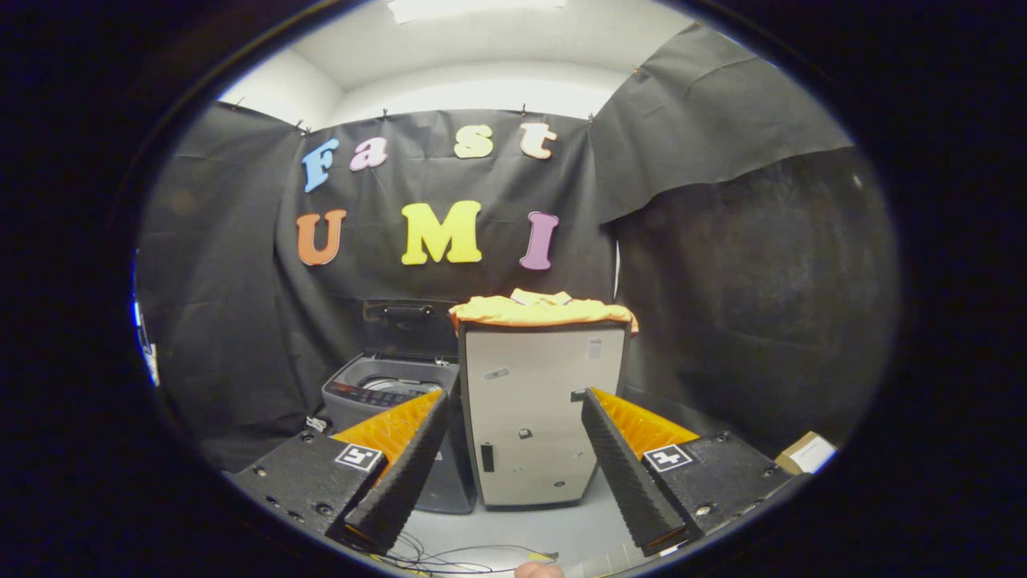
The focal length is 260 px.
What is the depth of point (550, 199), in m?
1.109
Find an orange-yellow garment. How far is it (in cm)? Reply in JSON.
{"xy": [554, 310], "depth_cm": 57.6}
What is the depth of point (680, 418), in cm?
68.5
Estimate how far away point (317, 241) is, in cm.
98.3
